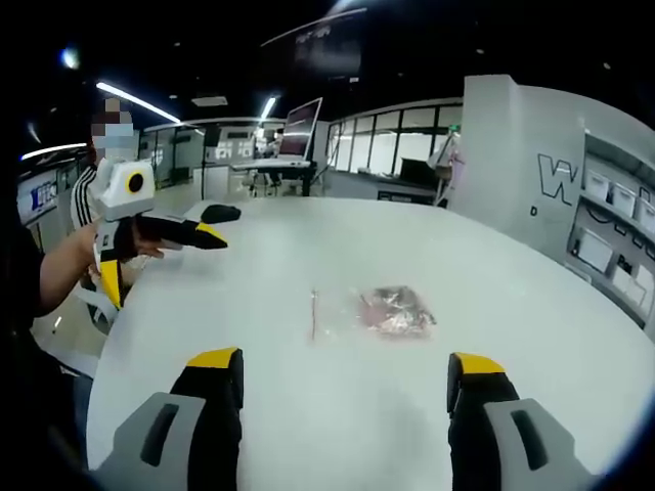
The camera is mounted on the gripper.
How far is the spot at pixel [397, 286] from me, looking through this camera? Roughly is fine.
about 29 centimeters
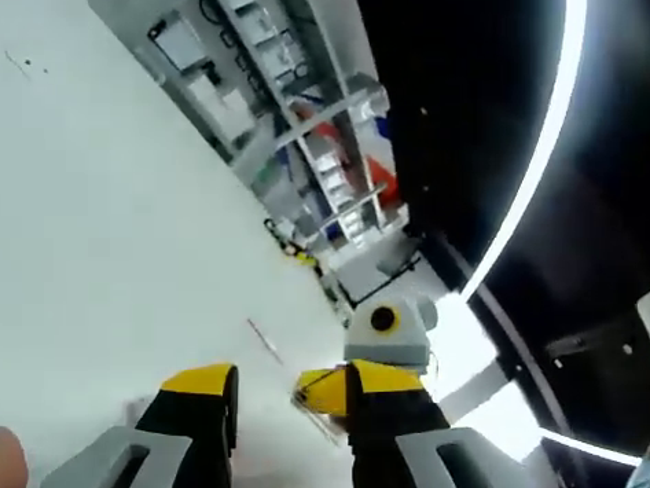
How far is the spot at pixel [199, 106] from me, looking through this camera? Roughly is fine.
about 193 centimeters
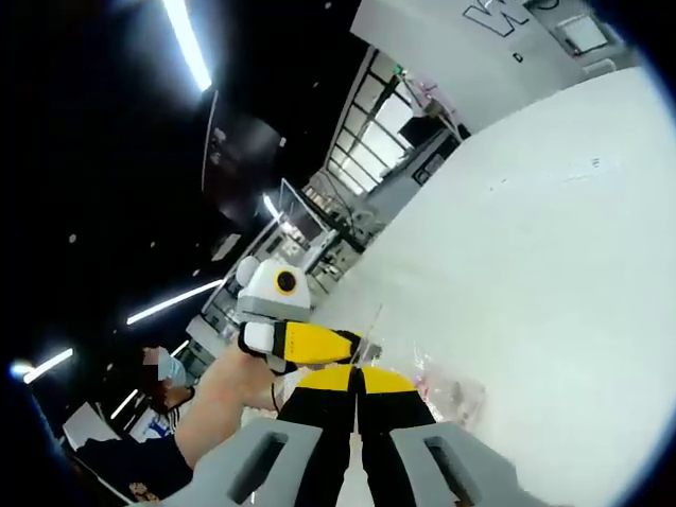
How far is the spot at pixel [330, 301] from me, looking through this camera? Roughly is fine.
about 72 centimeters
